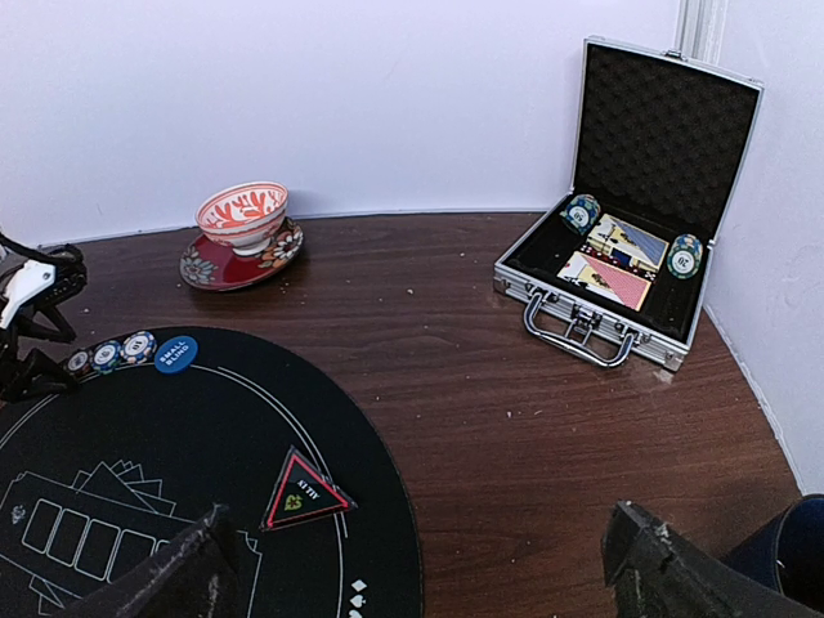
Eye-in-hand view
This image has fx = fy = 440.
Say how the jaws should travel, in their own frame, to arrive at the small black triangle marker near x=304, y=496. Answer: Left: 8.1 cm, down: 14.6 cm and forward: 13.9 cm
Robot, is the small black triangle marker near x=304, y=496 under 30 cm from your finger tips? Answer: yes
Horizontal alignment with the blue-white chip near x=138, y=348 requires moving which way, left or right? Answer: Left!
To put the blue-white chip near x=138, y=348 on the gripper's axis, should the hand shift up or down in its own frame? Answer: Down
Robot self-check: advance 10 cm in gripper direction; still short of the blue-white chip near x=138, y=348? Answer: yes
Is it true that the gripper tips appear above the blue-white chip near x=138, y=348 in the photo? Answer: No
